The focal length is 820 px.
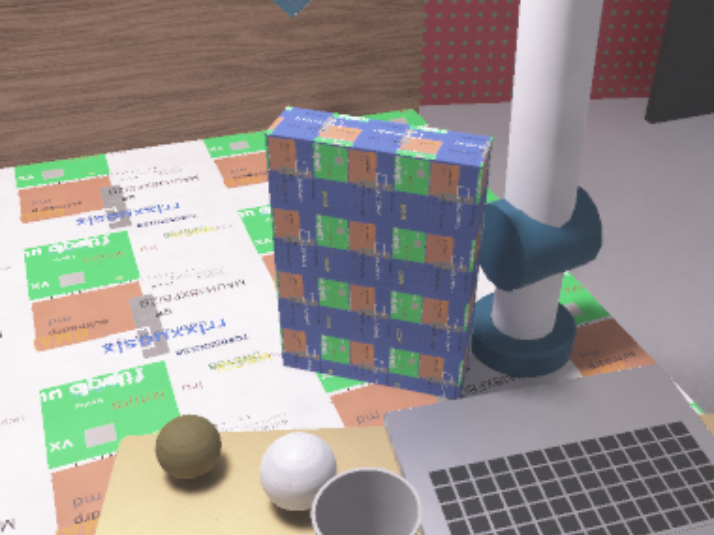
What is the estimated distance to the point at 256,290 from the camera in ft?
3.220

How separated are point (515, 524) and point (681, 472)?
0.172m

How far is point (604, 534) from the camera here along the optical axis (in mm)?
678

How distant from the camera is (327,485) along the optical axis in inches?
25.24

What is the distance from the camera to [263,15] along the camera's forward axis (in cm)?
121.0

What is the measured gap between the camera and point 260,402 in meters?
0.832

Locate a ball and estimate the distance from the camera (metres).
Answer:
[188, 447], 0.720 metres

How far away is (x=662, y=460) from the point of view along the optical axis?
0.741 metres

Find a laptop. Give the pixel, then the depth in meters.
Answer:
[575, 481], 0.724 meters

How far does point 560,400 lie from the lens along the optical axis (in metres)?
0.808

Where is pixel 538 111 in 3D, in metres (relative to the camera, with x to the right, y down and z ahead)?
(0.160, -0.138, 0.710)

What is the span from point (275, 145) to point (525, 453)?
36.3cm

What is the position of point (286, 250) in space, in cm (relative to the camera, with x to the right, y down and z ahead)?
(-6.6, -1.6, 78.1)

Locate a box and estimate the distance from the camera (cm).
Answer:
[376, 246], 74.8 cm

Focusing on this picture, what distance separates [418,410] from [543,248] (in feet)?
0.660

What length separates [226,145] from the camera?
1272 mm
